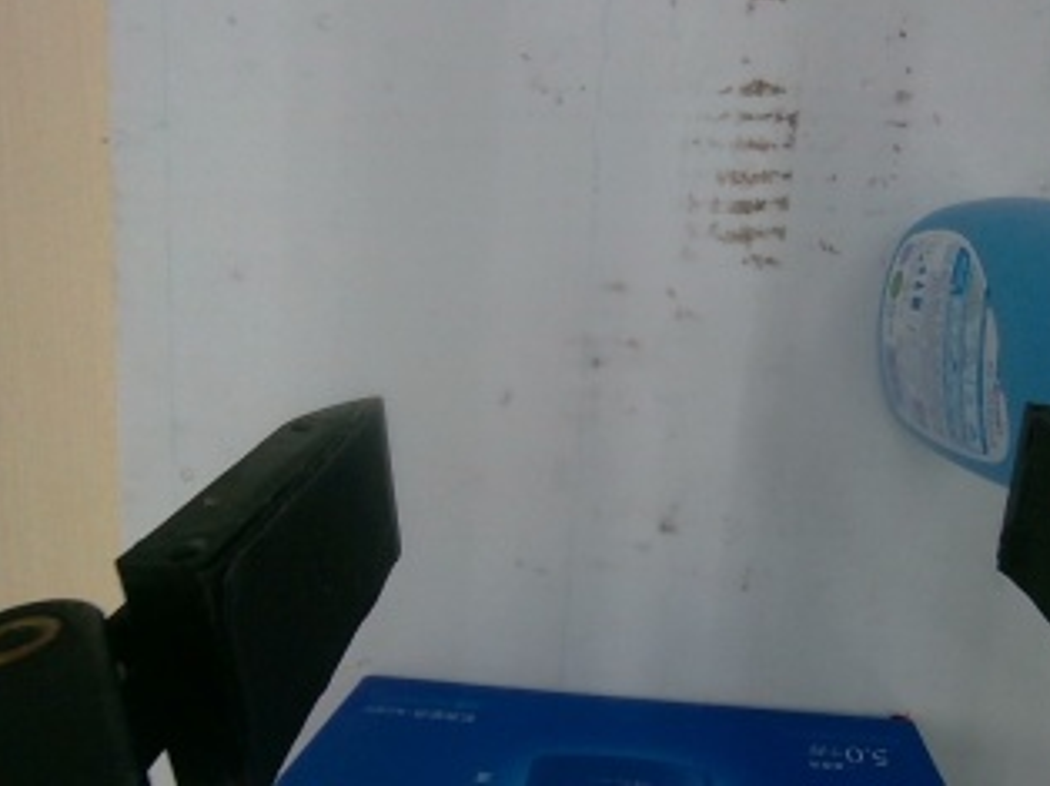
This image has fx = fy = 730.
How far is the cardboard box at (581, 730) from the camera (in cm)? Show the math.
Actual span ≈ 24.6 cm
Endpoints: (322, 730), (917, 730)
Apparent span = 917 - 322 = 595 px
Distance = focal length · actual span / apparent span = 730 · 24.6 / 595 = 30.2 cm
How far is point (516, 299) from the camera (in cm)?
29.8
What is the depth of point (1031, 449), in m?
0.091
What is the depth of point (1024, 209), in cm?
20.2
